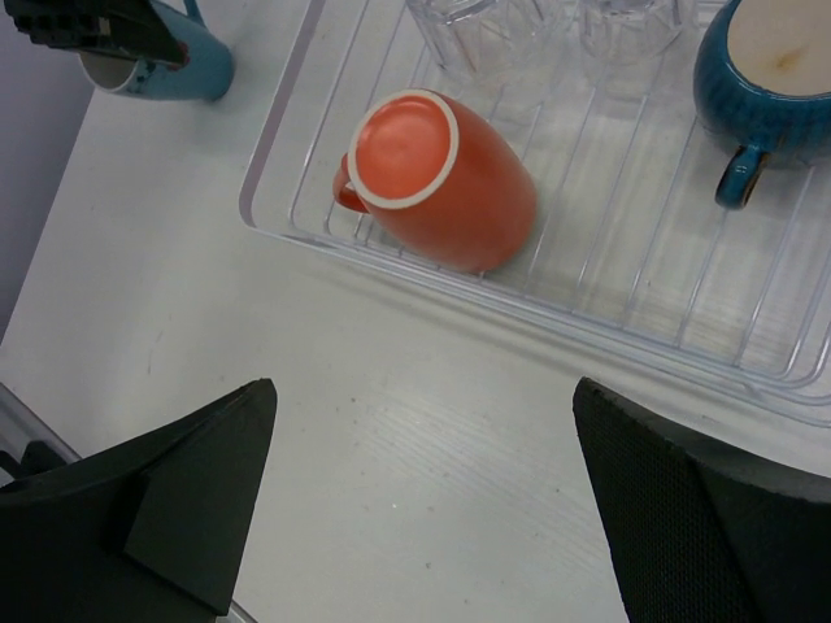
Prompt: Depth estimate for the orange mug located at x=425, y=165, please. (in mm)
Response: 226

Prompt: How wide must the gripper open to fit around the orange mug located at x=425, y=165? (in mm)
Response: 70

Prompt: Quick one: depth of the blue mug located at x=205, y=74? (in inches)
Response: 17

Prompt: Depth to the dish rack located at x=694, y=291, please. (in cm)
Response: 28

